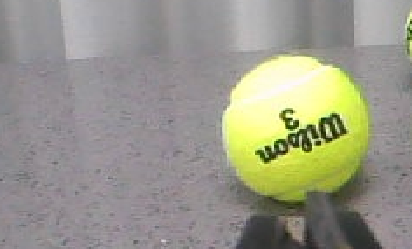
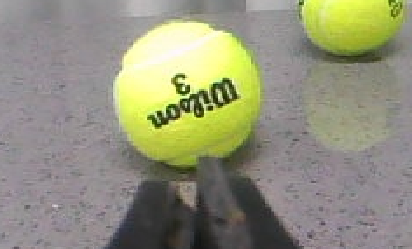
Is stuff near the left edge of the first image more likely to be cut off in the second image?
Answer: yes
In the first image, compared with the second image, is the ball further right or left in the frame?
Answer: right
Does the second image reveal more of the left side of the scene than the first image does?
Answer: no
